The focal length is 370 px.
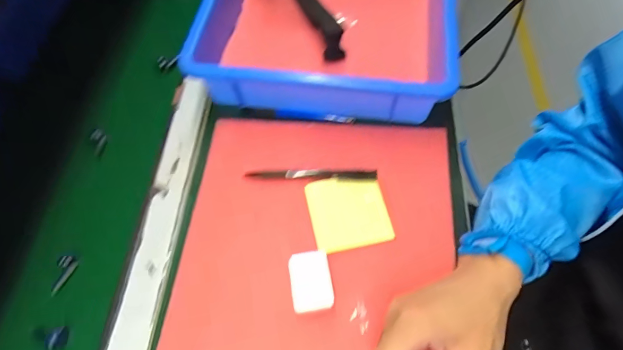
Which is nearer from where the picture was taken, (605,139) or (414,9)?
(605,139)

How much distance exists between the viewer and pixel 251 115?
1.442ft

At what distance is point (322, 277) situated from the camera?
1.086 feet

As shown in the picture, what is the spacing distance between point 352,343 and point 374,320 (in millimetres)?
36

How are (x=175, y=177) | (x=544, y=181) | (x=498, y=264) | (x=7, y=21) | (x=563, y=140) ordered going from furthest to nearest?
(x=7, y=21)
(x=175, y=177)
(x=563, y=140)
(x=544, y=181)
(x=498, y=264)

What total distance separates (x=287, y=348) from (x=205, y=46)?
467mm

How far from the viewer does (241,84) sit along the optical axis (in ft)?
1.305

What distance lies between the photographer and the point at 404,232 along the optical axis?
367mm

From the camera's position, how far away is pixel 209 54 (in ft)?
1.996

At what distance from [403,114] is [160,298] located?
0.314m

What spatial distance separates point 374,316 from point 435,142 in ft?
0.658

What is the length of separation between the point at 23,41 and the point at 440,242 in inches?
24.21

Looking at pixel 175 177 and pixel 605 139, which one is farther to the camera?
pixel 175 177

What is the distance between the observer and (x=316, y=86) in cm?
38.7

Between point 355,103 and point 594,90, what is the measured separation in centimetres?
22.2

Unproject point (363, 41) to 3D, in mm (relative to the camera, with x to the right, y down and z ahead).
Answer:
(85, -218, 601)

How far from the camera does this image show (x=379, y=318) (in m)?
0.321

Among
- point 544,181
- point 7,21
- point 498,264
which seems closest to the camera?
point 498,264

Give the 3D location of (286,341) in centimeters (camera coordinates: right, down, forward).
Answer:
(-2.3, 15.5, 34.0)

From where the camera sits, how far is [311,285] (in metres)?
0.328

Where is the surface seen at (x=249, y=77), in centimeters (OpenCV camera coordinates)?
(-6.6, -10.2, 38.7)

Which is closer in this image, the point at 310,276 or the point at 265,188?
the point at 310,276

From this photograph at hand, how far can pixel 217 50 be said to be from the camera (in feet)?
2.003
